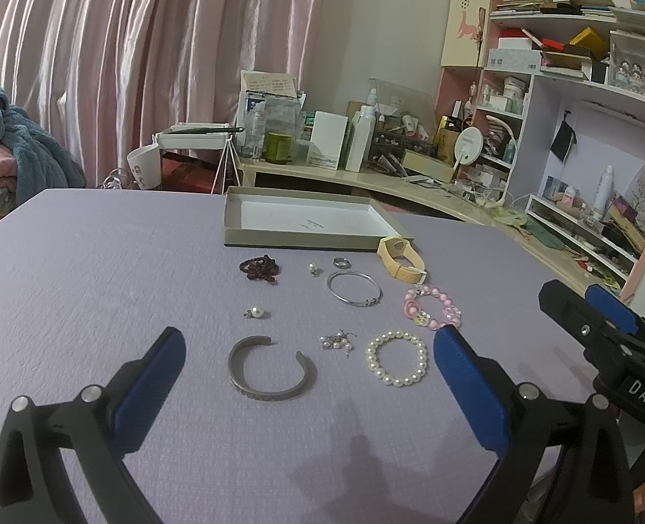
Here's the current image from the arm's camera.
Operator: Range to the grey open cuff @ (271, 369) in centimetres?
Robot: Roughly 23.8 cm.
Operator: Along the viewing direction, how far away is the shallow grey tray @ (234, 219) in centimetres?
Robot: It's roughly 47.1 cm from the lens.
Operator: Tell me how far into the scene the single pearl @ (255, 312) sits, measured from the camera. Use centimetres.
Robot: Roughly 28.7 cm.
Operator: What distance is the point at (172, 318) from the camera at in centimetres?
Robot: It's roughly 26.0 cm from the lens.
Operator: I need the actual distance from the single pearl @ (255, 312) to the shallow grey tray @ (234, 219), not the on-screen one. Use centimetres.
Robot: ~23.2 cm
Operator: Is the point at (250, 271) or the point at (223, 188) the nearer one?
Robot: The point at (250, 271).
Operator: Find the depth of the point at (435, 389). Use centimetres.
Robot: The point at (435, 389) sits about 24.5 cm away.
